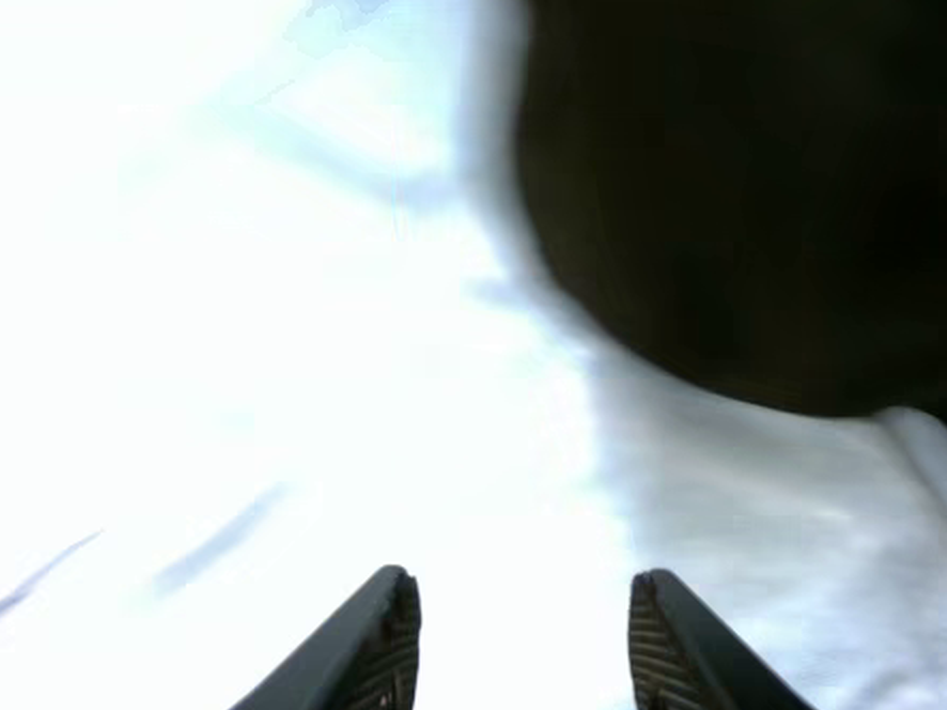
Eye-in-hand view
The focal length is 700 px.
Is the gripper lined up with the black cloth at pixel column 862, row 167 to within 2 in? True or false?
Answer:
false
If we only count the gripper's forward direction, how far is the black cloth from the fingertips, in inches?
Answer:
2.0 in
